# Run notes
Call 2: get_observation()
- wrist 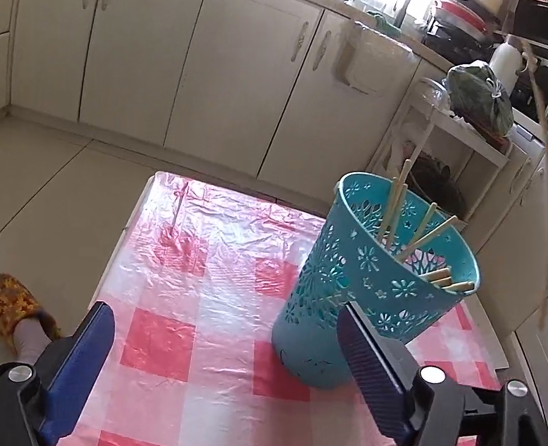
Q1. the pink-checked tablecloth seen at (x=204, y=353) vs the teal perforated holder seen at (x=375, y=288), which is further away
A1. pink-checked tablecloth

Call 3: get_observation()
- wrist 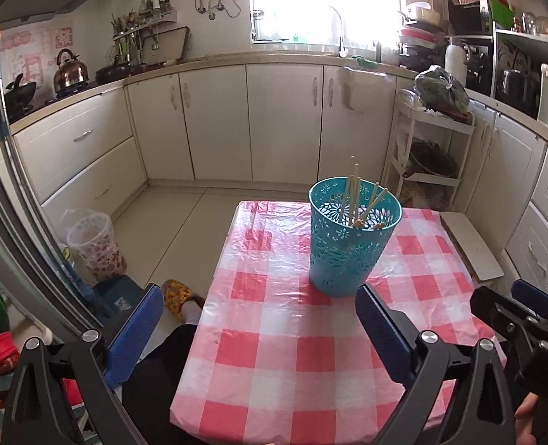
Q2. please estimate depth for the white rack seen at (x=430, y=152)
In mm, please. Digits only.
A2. 982

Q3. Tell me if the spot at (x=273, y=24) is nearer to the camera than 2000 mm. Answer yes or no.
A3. Yes.

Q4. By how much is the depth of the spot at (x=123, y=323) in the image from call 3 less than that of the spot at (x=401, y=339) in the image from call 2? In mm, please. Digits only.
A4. 144

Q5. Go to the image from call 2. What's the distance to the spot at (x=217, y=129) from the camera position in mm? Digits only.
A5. 1138

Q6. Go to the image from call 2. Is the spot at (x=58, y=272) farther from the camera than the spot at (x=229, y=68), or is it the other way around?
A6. spot at (x=229, y=68)

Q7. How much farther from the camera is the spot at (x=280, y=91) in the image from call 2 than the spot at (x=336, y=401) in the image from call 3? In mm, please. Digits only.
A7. 815

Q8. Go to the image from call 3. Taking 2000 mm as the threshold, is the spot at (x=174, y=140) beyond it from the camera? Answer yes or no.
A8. No.

